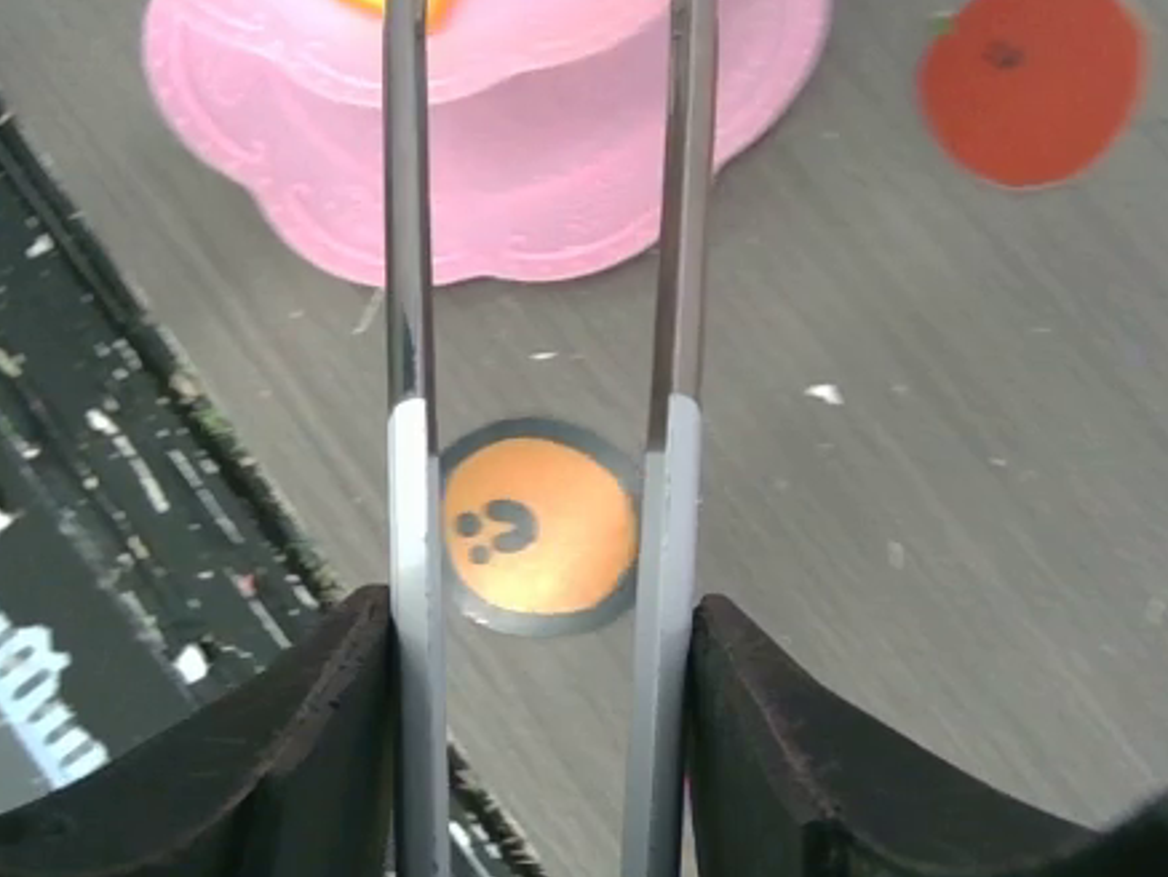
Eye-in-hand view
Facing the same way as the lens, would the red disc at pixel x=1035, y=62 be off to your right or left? right
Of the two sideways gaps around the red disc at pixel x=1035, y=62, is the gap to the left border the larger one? yes
